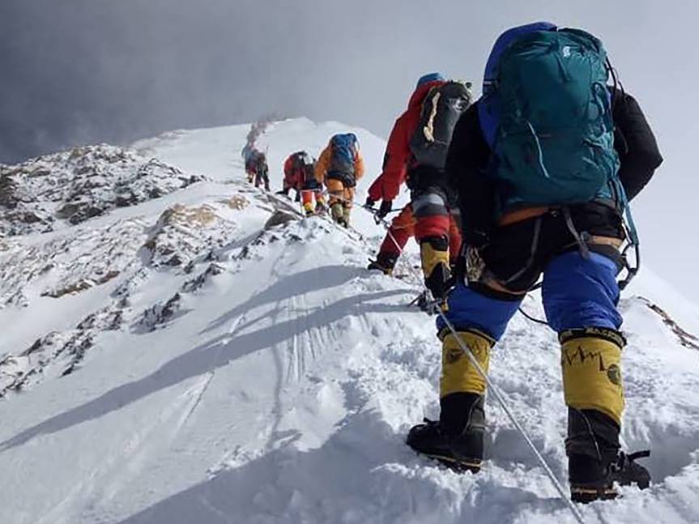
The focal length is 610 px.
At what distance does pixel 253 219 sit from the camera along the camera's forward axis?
12239 mm

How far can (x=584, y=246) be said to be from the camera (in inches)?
99.9

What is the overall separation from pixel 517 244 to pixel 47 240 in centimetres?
1448

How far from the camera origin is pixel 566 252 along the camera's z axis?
2608 millimetres

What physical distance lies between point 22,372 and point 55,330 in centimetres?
180

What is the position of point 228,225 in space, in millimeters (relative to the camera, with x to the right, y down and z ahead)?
(-2326, -703, 11768)

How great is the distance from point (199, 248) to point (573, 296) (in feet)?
28.3

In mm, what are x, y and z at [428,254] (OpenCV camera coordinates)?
(683, -63, 5280)

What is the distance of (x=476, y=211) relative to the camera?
279 centimetres

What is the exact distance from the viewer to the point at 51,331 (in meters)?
8.98

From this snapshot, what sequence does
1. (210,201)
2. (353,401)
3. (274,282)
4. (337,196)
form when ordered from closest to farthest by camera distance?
(353,401) < (274,282) < (337,196) < (210,201)

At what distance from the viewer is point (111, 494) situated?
3.41 meters

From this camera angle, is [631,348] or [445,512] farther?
[631,348]

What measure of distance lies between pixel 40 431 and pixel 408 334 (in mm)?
2922

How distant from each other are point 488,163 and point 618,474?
4.76 feet

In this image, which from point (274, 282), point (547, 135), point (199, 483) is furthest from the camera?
point (274, 282)

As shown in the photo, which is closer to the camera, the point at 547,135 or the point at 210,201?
the point at 547,135

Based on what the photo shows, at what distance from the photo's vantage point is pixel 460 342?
298 cm

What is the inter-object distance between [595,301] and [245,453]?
1987mm

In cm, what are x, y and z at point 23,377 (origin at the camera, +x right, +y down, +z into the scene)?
(-351, 125, 661)

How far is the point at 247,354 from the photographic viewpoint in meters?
5.00

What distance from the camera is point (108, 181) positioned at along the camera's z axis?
20.2 metres

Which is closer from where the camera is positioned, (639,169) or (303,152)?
(639,169)
